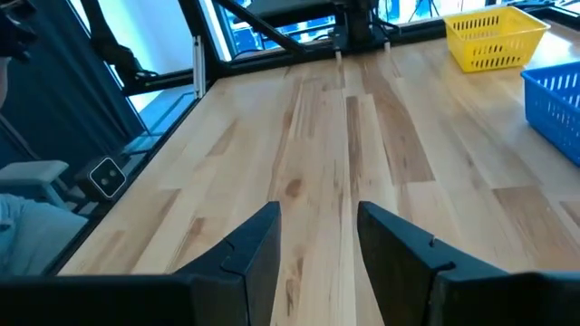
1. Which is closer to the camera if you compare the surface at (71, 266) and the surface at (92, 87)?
The surface at (71, 266).
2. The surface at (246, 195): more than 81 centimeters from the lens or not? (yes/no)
No.
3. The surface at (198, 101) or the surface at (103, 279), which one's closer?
The surface at (103, 279).
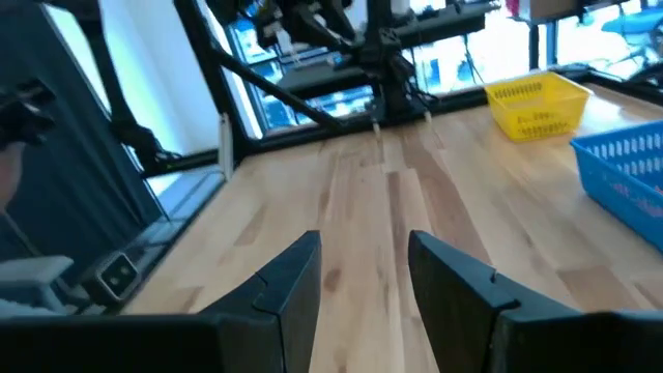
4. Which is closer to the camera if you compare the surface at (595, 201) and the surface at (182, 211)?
The surface at (595, 201).
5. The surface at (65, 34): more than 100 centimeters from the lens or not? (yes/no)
Yes.
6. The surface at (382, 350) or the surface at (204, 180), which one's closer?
The surface at (382, 350).
